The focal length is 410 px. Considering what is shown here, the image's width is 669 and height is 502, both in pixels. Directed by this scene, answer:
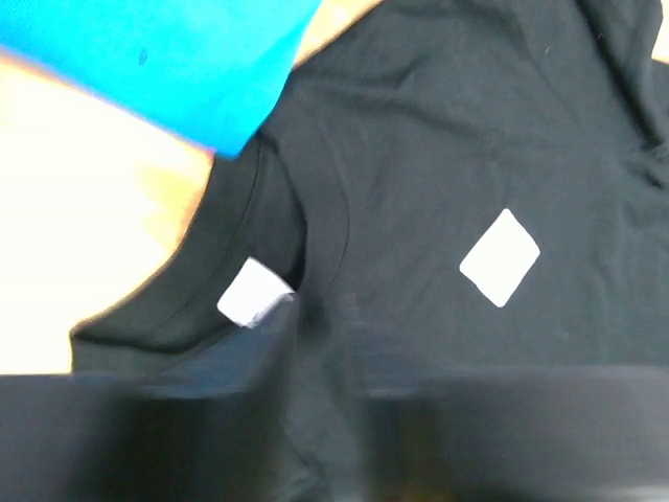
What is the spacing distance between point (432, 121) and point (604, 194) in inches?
6.06

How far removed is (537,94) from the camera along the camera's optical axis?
258mm

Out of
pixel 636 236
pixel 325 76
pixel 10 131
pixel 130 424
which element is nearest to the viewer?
pixel 130 424

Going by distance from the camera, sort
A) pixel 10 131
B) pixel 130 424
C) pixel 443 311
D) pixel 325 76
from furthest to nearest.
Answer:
pixel 443 311 > pixel 325 76 > pixel 10 131 > pixel 130 424

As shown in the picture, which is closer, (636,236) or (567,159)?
(567,159)

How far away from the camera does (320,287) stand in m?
0.235

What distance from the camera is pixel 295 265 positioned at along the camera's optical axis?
227 mm

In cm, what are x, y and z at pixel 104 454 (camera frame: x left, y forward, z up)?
(3.9, 6.8, -3.3)

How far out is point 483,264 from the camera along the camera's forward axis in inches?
10.66

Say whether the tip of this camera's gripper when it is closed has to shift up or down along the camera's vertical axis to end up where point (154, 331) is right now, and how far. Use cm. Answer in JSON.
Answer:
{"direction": "down", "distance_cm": 2.2}

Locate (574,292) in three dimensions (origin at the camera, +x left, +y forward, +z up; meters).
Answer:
(-0.178, 0.305, -0.027)

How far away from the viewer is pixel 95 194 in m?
0.188

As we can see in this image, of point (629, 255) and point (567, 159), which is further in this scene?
point (629, 255)

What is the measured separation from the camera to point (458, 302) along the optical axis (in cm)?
27.0

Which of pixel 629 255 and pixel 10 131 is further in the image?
pixel 629 255

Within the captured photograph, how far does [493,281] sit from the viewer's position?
277 millimetres

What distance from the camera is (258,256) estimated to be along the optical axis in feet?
0.718

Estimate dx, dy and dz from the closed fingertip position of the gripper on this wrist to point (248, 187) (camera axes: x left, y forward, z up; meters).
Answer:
(0.040, 0.061, 0.052)

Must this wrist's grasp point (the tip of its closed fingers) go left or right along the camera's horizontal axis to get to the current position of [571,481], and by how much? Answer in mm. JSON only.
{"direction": "right", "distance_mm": 38}

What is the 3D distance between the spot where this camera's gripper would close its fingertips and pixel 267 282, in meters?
0.080

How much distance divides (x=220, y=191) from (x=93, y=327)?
91 mm

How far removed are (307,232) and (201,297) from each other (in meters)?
0.066

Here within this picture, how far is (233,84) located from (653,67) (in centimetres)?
30.5

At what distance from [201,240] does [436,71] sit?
16.0 centimetres

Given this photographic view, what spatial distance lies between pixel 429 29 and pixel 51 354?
258 mm

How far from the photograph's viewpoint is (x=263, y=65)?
14.0 centimetres

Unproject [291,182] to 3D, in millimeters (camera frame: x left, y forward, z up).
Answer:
(25, 218, 40)
